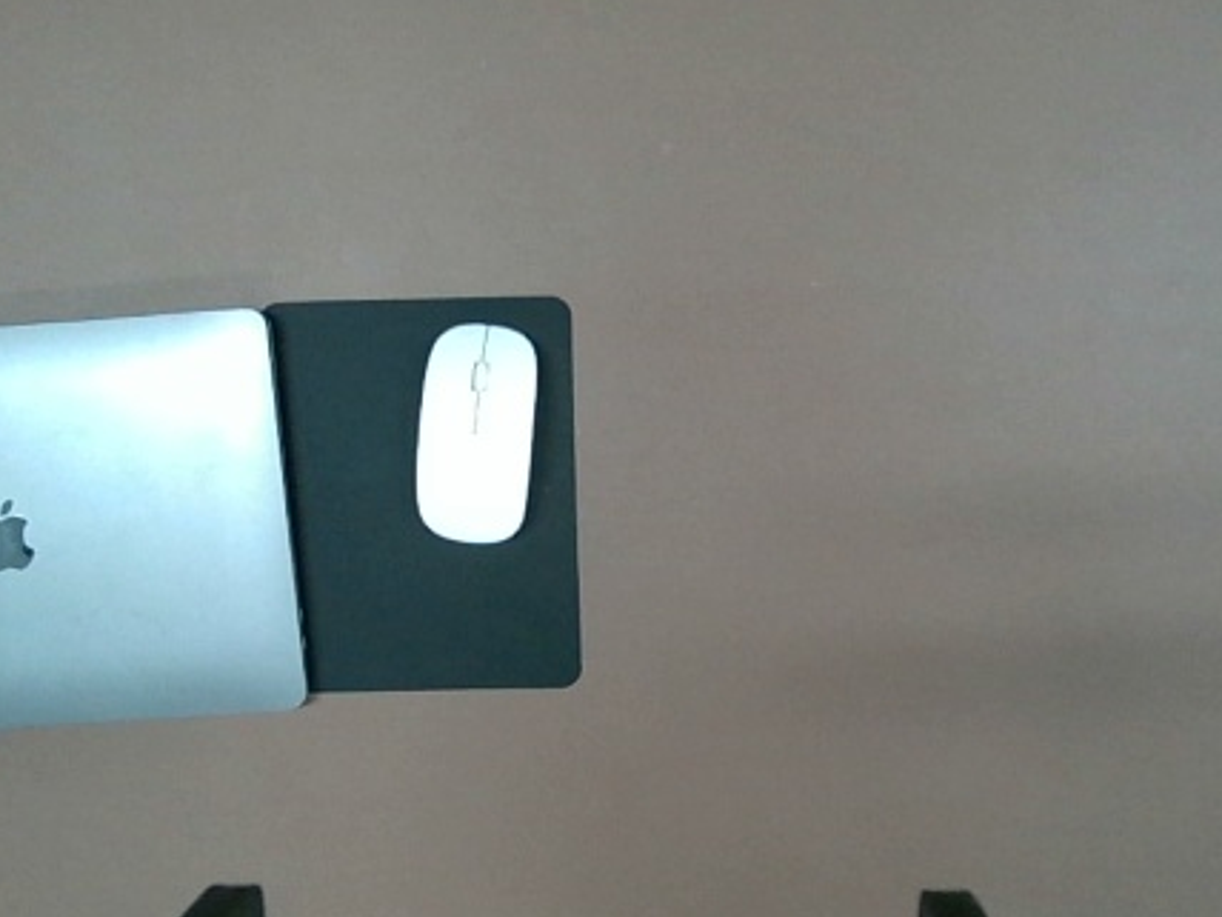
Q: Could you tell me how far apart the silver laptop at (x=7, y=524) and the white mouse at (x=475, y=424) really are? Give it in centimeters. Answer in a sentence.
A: The segment joining the silver laptop at (x=7, y=524) and the white mouse at (x=475, y=424) has a length of 25.3 cm.
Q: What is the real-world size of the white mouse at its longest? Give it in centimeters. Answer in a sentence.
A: Based on the photo, the length of the white mouse is estimated at 11.5 cm.
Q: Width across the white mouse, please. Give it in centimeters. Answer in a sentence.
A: A grasp on the white mouse requires a jaw opening of about 5.8 cm.
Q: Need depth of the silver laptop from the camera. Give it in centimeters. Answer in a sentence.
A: The silver laptop is at a depth of 57.8 cm.
